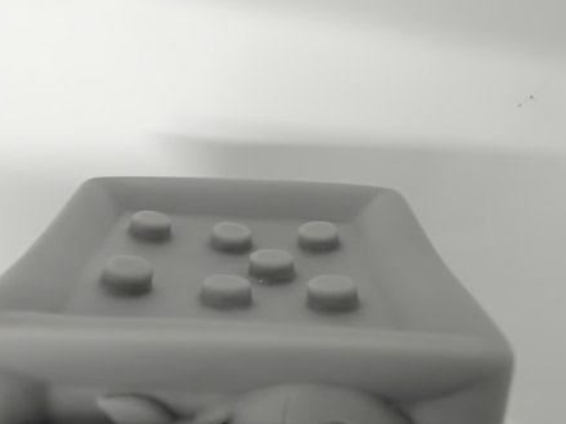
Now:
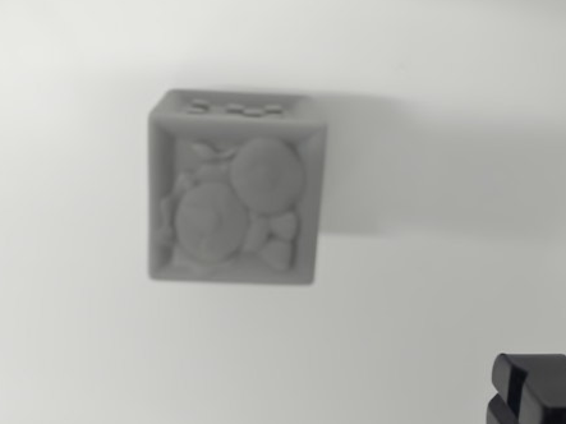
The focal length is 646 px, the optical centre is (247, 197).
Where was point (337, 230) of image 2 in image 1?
hidden
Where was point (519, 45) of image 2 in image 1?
out of view
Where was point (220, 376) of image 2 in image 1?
out of view
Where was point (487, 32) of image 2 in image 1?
out of view
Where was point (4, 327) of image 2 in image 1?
out of view
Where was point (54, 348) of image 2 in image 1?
out of view
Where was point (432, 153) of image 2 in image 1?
out of view
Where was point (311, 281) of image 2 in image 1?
out of view
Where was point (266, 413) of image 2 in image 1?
out of view
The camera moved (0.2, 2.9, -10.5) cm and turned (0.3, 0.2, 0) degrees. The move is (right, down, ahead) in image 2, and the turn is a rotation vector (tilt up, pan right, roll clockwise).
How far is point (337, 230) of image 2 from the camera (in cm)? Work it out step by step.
Same point in image 1: hidden, so can't triangulate
Estimated depth ≈ 25.9 cm
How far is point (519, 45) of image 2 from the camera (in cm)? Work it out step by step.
Same point in image 1: out of view, so can't triangulate
Estimated depth ≈ 23.9 cm
